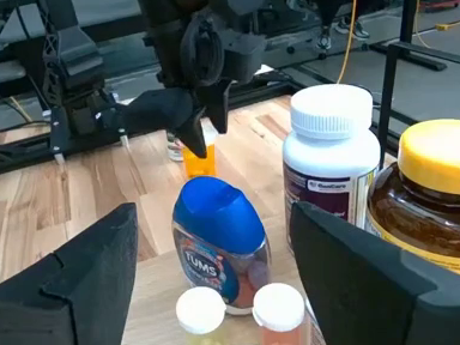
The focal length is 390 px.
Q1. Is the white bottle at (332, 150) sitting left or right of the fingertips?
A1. Right.

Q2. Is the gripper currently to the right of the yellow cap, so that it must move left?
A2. No.

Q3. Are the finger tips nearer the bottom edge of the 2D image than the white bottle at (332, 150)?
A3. Yes.

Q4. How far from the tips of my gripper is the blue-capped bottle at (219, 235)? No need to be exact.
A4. 13cm.

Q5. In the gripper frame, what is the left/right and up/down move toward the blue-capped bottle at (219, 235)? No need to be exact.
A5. 1cm right, 7cm down.

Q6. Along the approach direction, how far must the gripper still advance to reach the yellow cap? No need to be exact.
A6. 6cm.

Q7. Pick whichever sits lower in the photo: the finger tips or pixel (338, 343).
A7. Pixel (338, 343).

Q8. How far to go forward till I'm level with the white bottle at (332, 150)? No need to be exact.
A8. 13cm.

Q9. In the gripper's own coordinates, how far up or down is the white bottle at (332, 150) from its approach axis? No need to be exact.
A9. 3cm down.

